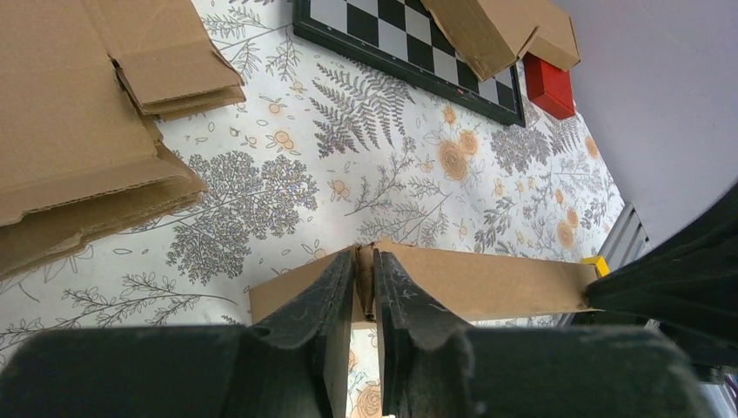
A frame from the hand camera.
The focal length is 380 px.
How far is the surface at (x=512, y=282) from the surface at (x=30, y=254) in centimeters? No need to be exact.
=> They're about 22 cm apart.
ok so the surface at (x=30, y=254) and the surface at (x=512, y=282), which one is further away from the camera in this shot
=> It would be the surface at (x=512, y=282).
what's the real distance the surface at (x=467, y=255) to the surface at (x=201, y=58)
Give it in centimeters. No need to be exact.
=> My estimate is 19 cm.
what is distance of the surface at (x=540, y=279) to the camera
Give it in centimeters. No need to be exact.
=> 22 cm from the camera.
